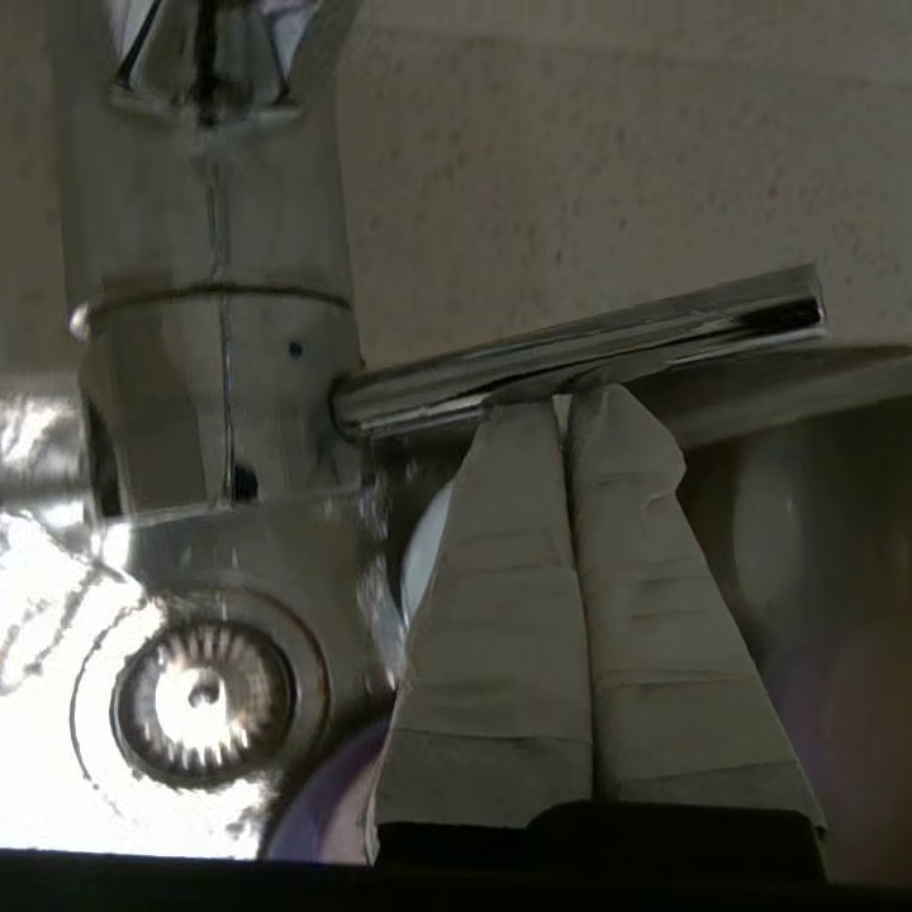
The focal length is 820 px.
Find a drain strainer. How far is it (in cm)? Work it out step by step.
Pixel: (204, 688)
Edge pixels: (116, 723), (288, 680)
Size in the image = √((288 - 116)² + (723 - 680)²) = 177 px
Actual size ≈ 8.0 cm
Distance = focal length × actual size / size in the image = 820 × 8.0 / 177 = 37.1 cm
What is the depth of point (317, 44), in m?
0.118
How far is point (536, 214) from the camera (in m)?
0.227
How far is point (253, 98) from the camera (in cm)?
11.8
